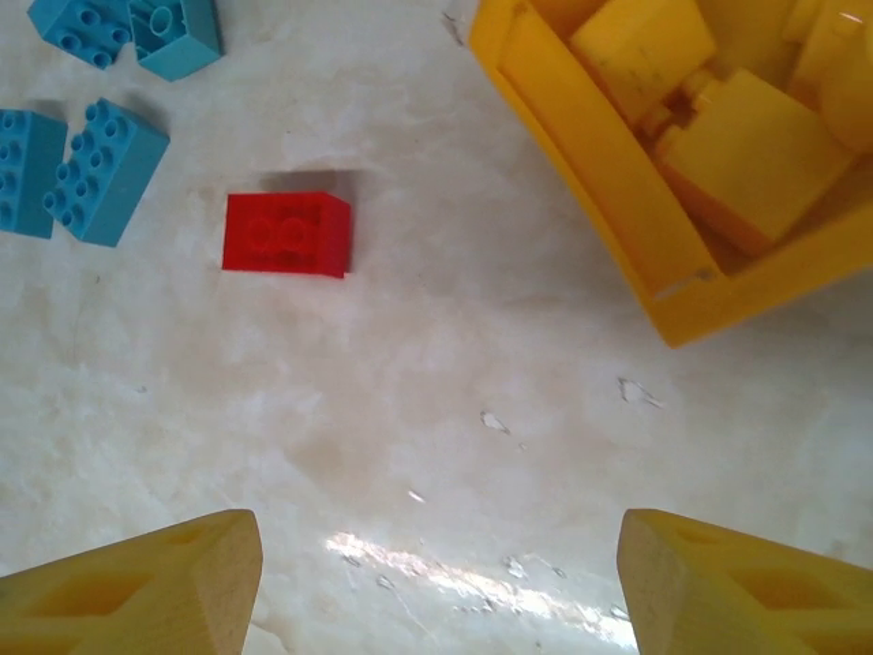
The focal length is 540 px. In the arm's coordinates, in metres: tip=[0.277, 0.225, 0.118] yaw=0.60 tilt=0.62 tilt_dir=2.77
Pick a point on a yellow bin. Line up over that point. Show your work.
Yellow bin: at (600, 179)
Spot straight below the gripper: (551, 444)
Gap right in the image: about 0.023 m
Gap up in the image: about 0.083 m
Image right, in the arm's axes = (cos(yaw), sin(yaw)) = (cos(0.60), sin(0.60)) = (0.825, 0.565)
Image up, in the arm's axes = (-sin(yaw), cos(yaw)) = (-0.565, 0.825)
Move = gap right * image right + gap up * image up = 0.023 * (0.825, 0.565) + 0.083 * (-0.565, 0.825) = (-0.028, 0.081) m
Goal = tip + move = (0.277, 0.225) + (-0.028, 0.081) = (0.249, 0.306) m
Distance to move = sqrt((-0.028)^2 + 0.081^2) = 0.086 m
Lined up to begin with (within 0.02 m)? 0.086 >= 0.02, so no
